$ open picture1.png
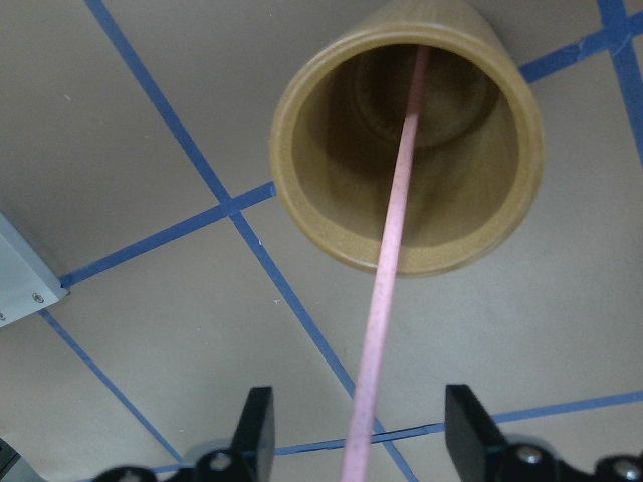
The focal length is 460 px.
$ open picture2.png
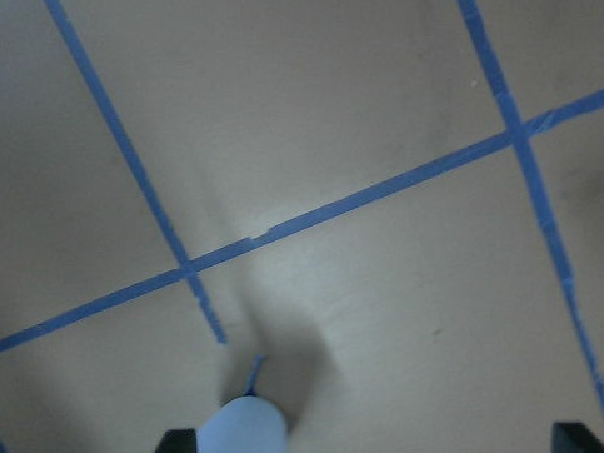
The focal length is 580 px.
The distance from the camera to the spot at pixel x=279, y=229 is 0.403 m.
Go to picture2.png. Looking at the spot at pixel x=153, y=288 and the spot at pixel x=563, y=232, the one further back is the spot at pixel x=153, y=288.
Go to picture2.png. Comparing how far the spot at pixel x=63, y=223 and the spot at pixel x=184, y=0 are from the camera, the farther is the spot at pixel x=63, y=223.
